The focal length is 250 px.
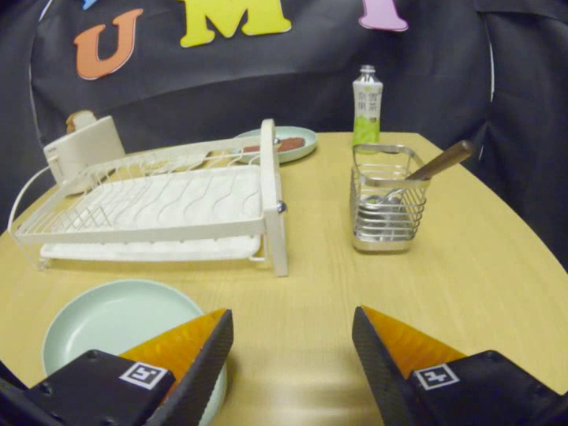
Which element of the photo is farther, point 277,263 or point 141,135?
point 141,135

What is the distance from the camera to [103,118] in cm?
50.3

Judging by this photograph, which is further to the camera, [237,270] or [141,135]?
[141,135]

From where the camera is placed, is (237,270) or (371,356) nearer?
(371,356)

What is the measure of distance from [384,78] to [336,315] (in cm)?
76.2

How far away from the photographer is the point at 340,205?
0.358 meters

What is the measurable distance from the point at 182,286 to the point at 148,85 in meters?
0.763

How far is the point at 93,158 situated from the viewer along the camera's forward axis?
48.4 centimetres

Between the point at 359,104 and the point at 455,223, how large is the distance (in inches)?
12.71

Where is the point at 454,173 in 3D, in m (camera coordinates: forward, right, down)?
(0.409, 0.332, -0.089)

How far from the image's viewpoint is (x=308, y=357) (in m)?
0.170

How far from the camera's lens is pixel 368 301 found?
0.213m

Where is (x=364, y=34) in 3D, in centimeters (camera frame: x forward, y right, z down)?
(54.1, 23.1, -61.5)

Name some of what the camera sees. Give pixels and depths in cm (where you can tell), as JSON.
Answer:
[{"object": "spoon", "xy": [416, 176], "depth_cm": 20.3}, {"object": "bottle", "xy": [367, 107], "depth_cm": 44.1}, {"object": "metal wire basket", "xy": [386, 201]}, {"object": "dish rack", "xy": [164, 204], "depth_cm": 38.4}, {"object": "wooden table", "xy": [479, 293], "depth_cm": 18.9}, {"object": "white box-shaped appliance", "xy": [84, 144]}]

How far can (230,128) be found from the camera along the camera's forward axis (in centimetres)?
75.0

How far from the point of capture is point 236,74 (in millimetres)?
642

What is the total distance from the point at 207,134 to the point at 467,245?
0.770 m

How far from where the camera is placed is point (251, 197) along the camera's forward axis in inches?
14.93
